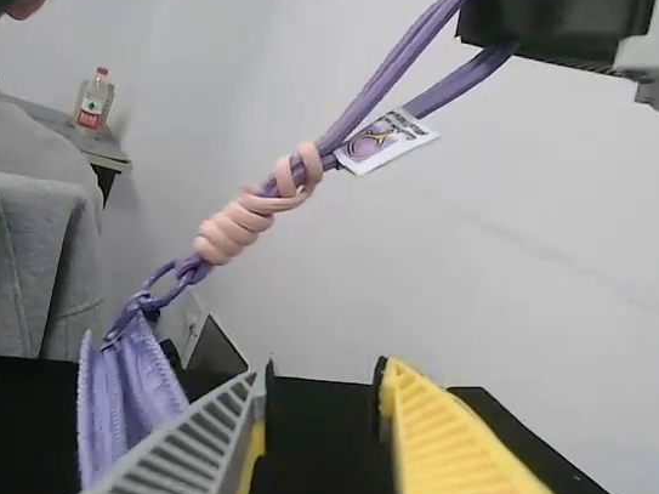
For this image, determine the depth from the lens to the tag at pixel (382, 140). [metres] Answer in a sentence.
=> Its depth is about 0.203m.
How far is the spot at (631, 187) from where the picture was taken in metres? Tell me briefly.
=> Close to 0.700m.
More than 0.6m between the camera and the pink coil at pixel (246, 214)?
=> no
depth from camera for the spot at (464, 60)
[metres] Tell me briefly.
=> Looks like 0.977m.
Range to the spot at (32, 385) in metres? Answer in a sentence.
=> That's 0.445m.
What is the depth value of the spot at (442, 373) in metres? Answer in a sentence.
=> Its depth is about 0.881m.
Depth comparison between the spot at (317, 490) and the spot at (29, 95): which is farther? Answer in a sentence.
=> The spot at (29, 95) is further away.
